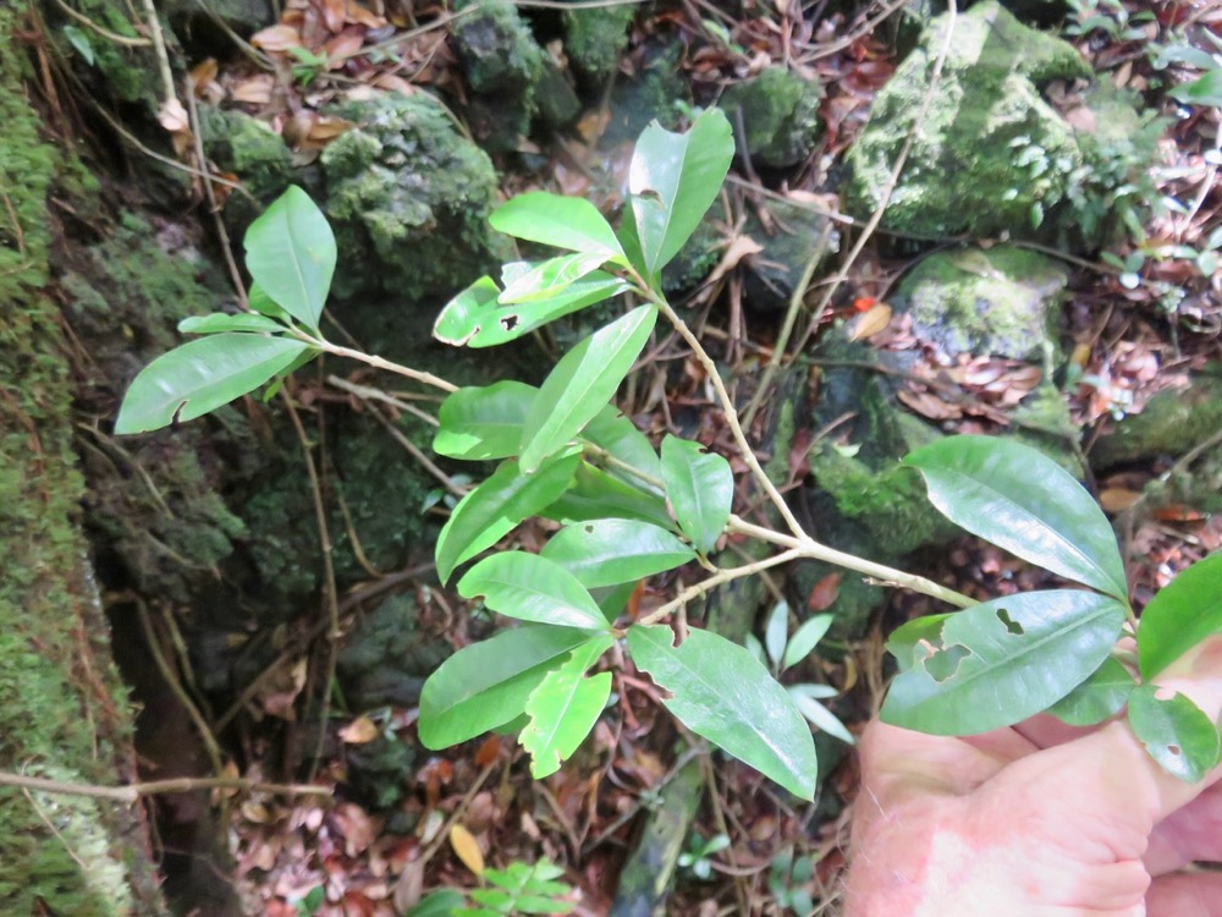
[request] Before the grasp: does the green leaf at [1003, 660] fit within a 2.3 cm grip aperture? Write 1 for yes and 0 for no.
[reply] 0
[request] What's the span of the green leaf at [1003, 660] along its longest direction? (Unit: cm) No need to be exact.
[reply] 9 cm.
